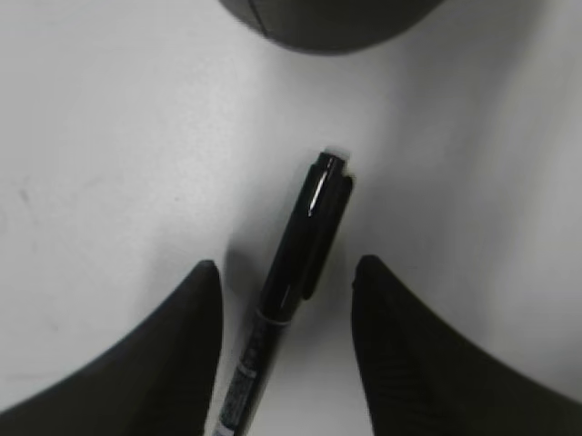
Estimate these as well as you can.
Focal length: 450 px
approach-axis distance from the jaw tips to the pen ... 6 millimeters.
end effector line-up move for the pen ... 0 millimeters to the right; 3 millimeters up.
